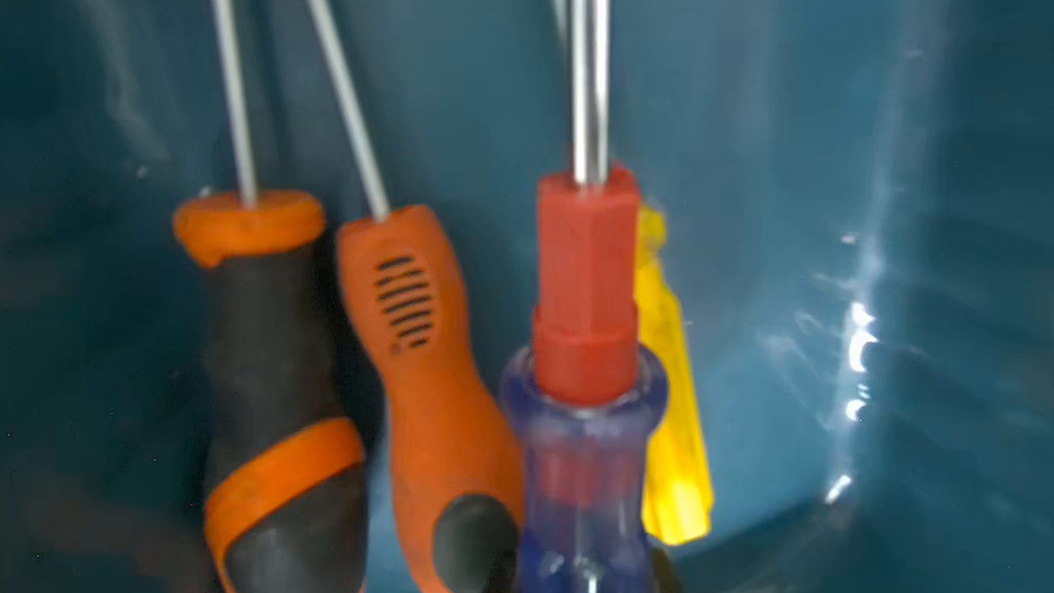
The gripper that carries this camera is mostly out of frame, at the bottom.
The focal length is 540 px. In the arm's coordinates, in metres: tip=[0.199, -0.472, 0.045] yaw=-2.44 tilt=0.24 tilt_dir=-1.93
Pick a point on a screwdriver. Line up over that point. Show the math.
Screwdriver: pixel (455, 460)
Where the gripper would land: (583, 583)
Offset right in the image ≈ -0.020 m
Offset up in the image ≈ 0.021 m
Image right, in the arm's axes = (cos(yaw), sin(yaw)) = (cos(-2.44), sin(-2.44)) = (-0.764, -0.645)
Image up, in the arm's axes = (-sin(yaw), cos(yaw)) = (0.645, -0.764)
Move = offset right · image right + offset up · image up = -0.020 · (-0.764, -0.645) + 0.021 · (0.645, -0.764) = (0.029, -0.003) m
New position = tip + move = (0.199, -0.472) + (0.029, -0.003) = (0.228, -0.475) m
Distance to move = √(0.029² + (-0.003)²) = 0.029 m
Already lined up (within 0.02 m)? 0.029 ≥ 0.02, so no
